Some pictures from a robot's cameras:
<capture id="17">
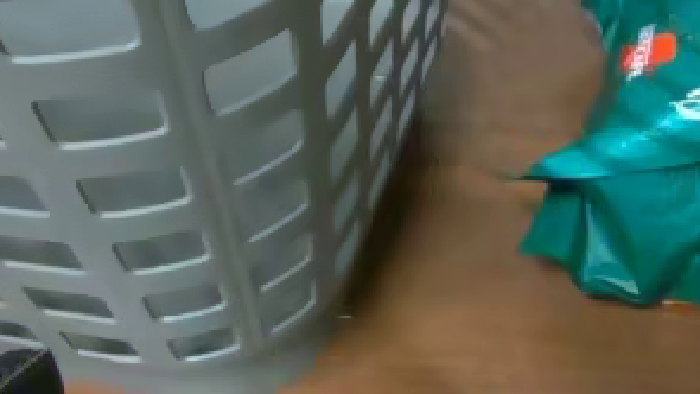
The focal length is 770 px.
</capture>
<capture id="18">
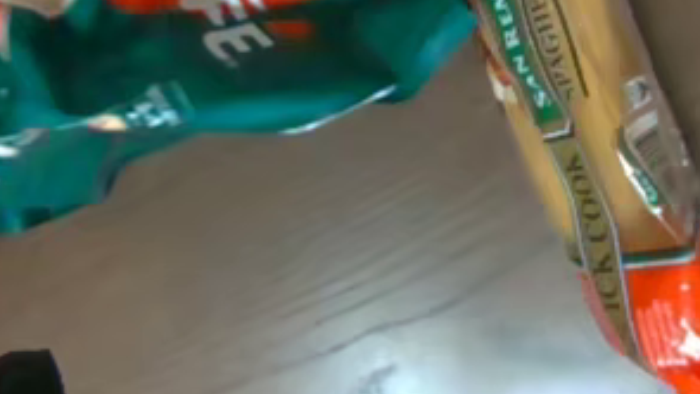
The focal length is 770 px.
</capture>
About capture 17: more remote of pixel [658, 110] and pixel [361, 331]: Pixel [361, 331]
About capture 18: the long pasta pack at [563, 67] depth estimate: 25 centimetres
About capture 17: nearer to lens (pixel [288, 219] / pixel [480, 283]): Pixel [288, 219]
